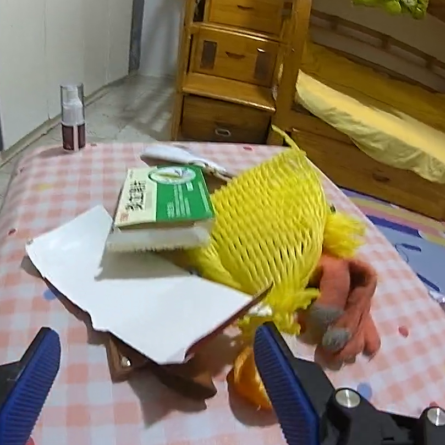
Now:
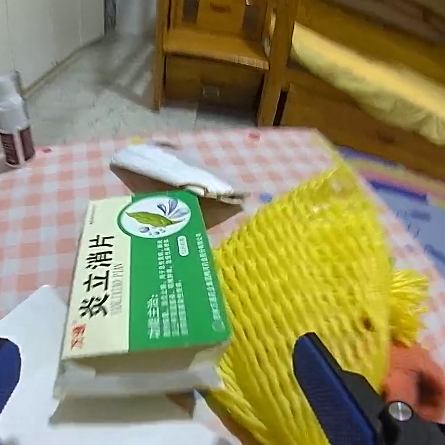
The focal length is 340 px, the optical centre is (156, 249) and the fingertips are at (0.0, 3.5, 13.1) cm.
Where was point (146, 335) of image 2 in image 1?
[166, 216]
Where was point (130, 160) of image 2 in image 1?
[155, 151]
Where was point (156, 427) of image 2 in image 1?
[168, 280]
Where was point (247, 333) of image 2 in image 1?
[227, 233]
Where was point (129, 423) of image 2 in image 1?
[151, 278]
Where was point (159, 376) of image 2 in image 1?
[174, 232]
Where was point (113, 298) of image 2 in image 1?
[146, 203]
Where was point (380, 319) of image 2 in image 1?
[316, 225]
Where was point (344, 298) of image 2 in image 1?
[290, 213]
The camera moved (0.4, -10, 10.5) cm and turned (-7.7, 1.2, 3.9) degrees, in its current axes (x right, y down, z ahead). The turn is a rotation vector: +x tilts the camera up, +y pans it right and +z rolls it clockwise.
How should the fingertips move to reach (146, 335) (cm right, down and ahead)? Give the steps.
Same point in image 1: (166, 216)
Lens distortion: small
Corrected for the turn = (166, 216) rotated by (7.7, -1.2, -3.9) degrees = (155, 169)
Disparity in y = 169 − 335 = -166 px
Pixels from centre = 169 − 249 = -80 px
Depth = (focal length × move down − pixels from centre × move ahead) ÷ disparity = (340 × (-10) − (-80) × 10.5) ÷ (-166) = (-3400 − (-840)) ÷ (-166) = -2560 ÷ (-166) = 15.4 cm
Right of the camera = (x − centre x) × depth ÷ focal length = (146 − 156) × 15.4 ÷ 340 = -0.5 cm
Down from the camera = (y − centre y) × depth ÷ focal length = (335 − 249) × 15.4 ÷ 340 = 3.9 cm
From the fingertips = (right, down, depth) − fingertips = (-0.5, 3.9, 15.4) − (0.0, 3.5, 13.1) = (-0.5, 0.4, 2.3) cm
Would closing now pinch that exact spot? no
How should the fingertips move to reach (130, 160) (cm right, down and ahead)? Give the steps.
Same point in image 1: (155, 151)
Lens distortion: small
Corrected for the turn = (155, 151) rotated by (7.7, -1.2, -3.9) degrees = (139, 100)
Disparity in y = 100 − 160 = -60 px
Pixels from centre = 100 − 249 = -149 px
Depth = (focal length × move down − pixels from centre × move ahead) ÷ disparity = (340 × (-10) − (-149) × 10.5) ÷ (-60) = (-3400 − (-1564.5)) ÷ (-60) = -1835.5 ÷ (-60) = 30.6 cm
Right of the camera ≈ -2.4 cm
Down from the camera ≈ -8.2 cm
From the fingertips = (right, down, depth) − fingertips = (-2.4, -8.2, 30.6) − (0.0, 3.5, 13.1) = (-2.4, -11.7, 17.5) cm
Would closing now pinch that exact spot? no
